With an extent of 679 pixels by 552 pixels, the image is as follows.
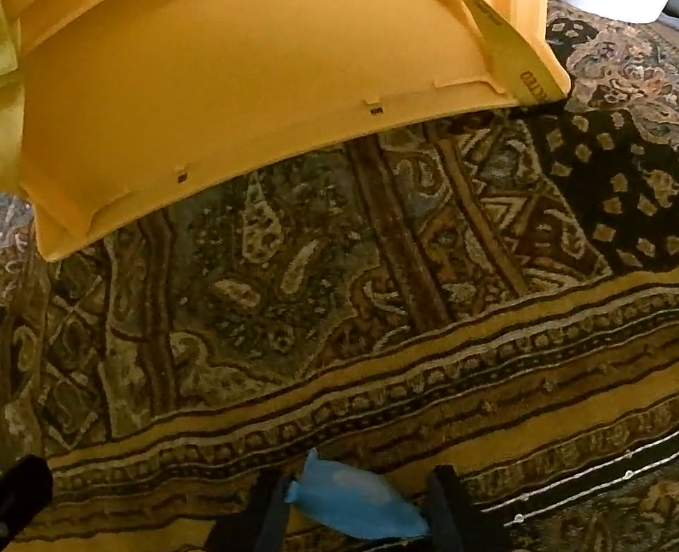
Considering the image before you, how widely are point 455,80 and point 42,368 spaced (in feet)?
0.803

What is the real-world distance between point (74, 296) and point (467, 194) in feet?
0.643

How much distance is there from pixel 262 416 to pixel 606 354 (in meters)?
0.119

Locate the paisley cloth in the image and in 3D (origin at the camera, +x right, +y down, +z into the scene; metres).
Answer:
(491, 320), at (0.051, 0.014, 0.136)

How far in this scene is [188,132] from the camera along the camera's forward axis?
0.598 feet

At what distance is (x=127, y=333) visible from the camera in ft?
0.564

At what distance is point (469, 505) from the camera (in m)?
0.085

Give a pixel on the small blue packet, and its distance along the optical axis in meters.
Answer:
(355, 507), 0.104 meters

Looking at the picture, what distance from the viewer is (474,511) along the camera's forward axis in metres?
0.083

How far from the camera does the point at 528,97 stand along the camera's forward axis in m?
0.173

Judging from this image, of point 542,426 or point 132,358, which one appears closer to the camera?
point 542,426

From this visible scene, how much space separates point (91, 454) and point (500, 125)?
231mm

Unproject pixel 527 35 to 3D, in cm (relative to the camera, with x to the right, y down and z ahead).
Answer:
(8.0, -11.0, 15.5)

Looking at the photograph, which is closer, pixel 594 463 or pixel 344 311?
pixel 594 463

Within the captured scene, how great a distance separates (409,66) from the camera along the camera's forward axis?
0.569 feet

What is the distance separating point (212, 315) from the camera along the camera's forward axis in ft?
0.540

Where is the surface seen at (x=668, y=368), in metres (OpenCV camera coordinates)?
(0.112, 0.025, 0.111)

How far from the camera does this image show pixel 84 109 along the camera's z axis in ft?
0.497
